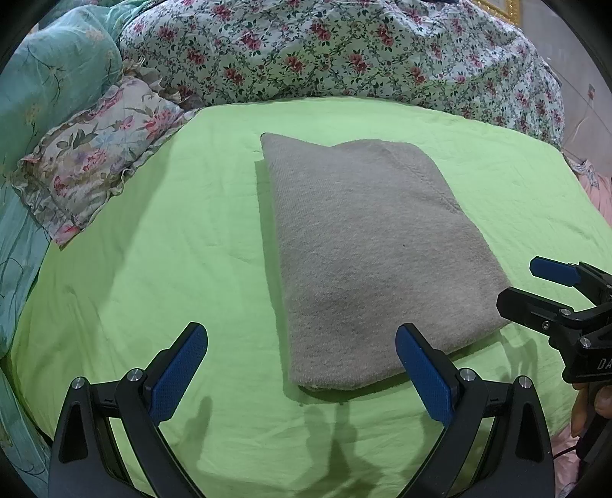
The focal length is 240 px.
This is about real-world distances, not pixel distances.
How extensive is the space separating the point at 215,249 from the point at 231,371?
138mm

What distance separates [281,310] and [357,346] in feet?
0.265

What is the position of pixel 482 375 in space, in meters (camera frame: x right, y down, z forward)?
(0.173, 0.113, 0.156)

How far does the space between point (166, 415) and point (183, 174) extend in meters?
0.377

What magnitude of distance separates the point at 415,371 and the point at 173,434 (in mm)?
202

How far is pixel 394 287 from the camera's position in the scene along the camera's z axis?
0.171 metres

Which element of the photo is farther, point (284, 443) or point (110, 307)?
point (110, 307)

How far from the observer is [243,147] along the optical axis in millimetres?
369

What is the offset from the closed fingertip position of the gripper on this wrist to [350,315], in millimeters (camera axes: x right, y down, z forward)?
(35, 7, 34)

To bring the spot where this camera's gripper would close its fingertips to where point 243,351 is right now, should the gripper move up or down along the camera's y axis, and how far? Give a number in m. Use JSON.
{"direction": "down", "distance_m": 0.047}

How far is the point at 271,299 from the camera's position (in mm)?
219

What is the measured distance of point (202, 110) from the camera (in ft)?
1.442

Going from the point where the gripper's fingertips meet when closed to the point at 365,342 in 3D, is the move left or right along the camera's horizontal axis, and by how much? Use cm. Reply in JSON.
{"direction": "right", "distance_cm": 4.6}

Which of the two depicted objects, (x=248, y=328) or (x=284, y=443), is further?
(x=248, y=328)

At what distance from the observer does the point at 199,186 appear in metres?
0.327

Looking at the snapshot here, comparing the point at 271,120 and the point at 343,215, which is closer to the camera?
the point at 343,215

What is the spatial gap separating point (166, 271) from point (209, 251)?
0.058 metres

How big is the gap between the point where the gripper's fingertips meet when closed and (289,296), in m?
0.048

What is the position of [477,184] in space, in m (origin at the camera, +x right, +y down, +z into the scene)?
(0.307, -0.128, 0.317)

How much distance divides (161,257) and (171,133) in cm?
32.2

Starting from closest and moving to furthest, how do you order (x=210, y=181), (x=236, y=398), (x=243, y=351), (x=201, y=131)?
(x=236, y=398) < (x=243, y=351) < (x=210, y=181) < (x=201, y=131)

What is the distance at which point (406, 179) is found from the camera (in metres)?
0.239

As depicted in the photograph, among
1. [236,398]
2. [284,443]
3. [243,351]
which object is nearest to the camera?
[284,443]

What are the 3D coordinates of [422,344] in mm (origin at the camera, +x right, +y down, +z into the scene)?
(52, 38, 88)

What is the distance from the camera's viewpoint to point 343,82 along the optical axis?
0.429 m

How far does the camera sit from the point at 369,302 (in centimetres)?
16.7

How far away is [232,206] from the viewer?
0.297 meters
